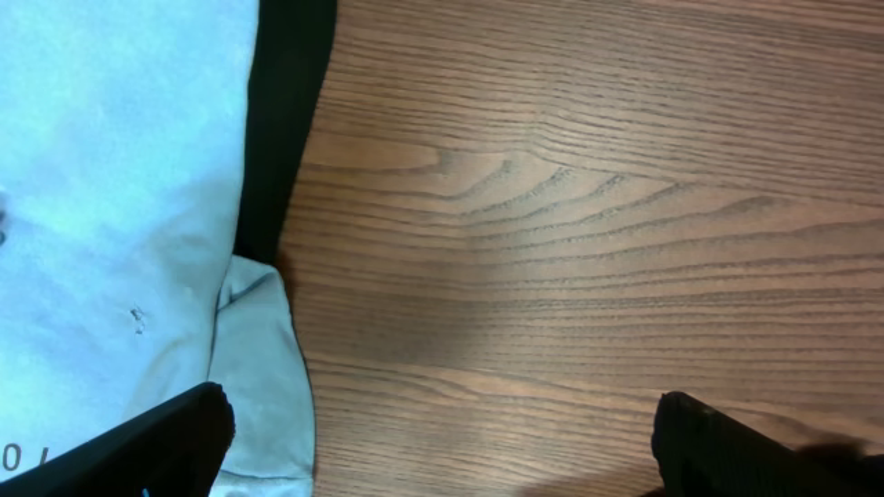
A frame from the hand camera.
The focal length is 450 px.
> To bring the dark fabric at (296, 21) to the cloth at (125, 325), is the motion to the right or to the left in the image?
A: left
B: right
A: left
> To drag the dark fabric at (296, 21) across to the cloth at (125, 325), does it go up or down in the image?
A: up
B: down
B: down
> gripper goes 19 cm forward, fingertips short of the cloth at (125, 325)?
A: Yes
B: No
B: No
